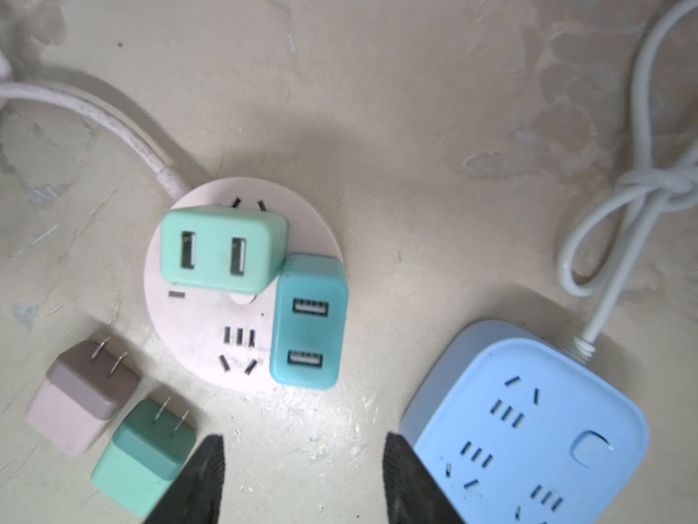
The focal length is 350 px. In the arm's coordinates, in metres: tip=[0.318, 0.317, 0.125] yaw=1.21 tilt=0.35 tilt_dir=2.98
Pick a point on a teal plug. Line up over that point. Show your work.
Teal plug: at (307, 321)
Where the gripper would land: (307, 397)
Gap right in the picture ≈ 0.000 m
Gap up in the picture ≈ 0.027 m
Picture right, in the arm's axes = (cos(yaw), sin(yaw)) = (cos(1.21), sin(1.21)) = (0.353, 0.936)
Picture up, in the arm's axes = (-sin(yaw), cos(yaw)) = (-0.936, 0.353)
Move = gap right × picture right + gap up × picture up = 0.000 × (0.353, 0.936) + 0.027 × (-0.936, 0.353) = (-0.025, 0.010) m
New position = tip + move = (0.318, 0.317) + (-0.025, 0.010) = (0.293, 0.327) m
Length of the move = √((-0.025)² + 0.010²) = 0.027 m
Already lined up (within 0.02 m)? 0.027 ≥ 0.02, so no
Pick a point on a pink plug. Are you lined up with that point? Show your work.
Pink plug: at (80, 399)
Where the gripper would land: (307, 397)
Gap right in the picture ≈ -0.125 m
Gap up in the picture ≈ -0.030 m
Picture right, in the arm's axes = (cos(yaw), sin(yaw)) = (cos(1.21), sin(1.21)) = (0.353, 0.936)
Picture up, in the arm's axes = (-sin(yaw), cos(yaw)) = (-0.936, 0.353)
Move = gap right × picture right + gap up × picture up = -0.125 × (0.353, 0.936) + (-0.030) × (-0.936, 0.353) = (-0.016, -0.128) m
New position = tip + move = (0.318, 0.317) + (-0.016, -0.128) = (0.302, 0.189) m
Length of the move = √((-0.016)² + (-0.128)²) = 0.129 m
Lined up (within 0.02 m)? 0.129 ≥ 0.02, so no
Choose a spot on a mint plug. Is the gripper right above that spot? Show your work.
Mint plug: at (217, 249)
Where the gripper would land: (307, 397)
Gap right in the picture ≈ -0.032 m
Gap up in the picture ≈ 0.050 m
Picture right, in the arm's axes = (cos(yaw), sin(yaw)) = (cos(1.21), sin(1.21)) = (0.353, 0.936)
Picture up, in the arm's axes = (-sin(yaw), cos(yaw)) = (-0.936, 0.353)
Move = gap right × picture right + gap up × picture up = -0.032 × (0.353, 0.936) + 0.050 × (-0.936, 0.353) = (-0.058, -0.012) m
New position = tip + move = (0.318, 0.317) + (-0.058, -0.012) = (0.260, 0.305) m
Length of the move = √((-0.058)² + (-0.012)²) = 0.059 m
Lined up (within 0.02 m)? 0.059 ≥ 0.02, so no
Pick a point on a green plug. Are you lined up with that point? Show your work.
Green plug: at (144, 453)
Where the gripper would land: (307, 397)
Gap right in the picture ≈ -0.092 m
Gap up in the picture ≈ -0.059 m
Picture right, in the arm's axes = (cos(yaw), sin(yaw)) = (cos(1.21), sin(1.21)) = (0.353, 0.936)
Picture up, in the arm's axes = (-sin(yaw), cos(yaw)) = (-0.936, 0.353)
Move = gap right × picture right + gap up × picture up = -0.092 × (0.353, 0.936) + (-0.059) × (-0.936, 0.353) = (0.023, -0.107) m
New position = tip + move = (0.318, 0.317) + (0.023, -0.107) = (0.341, 0.210) m
Length of the move = √(0.023² + (-0.107)²) = 0.109 m
Lined up (within 0.02 m)? 0.109 ≥ 0.02, so no
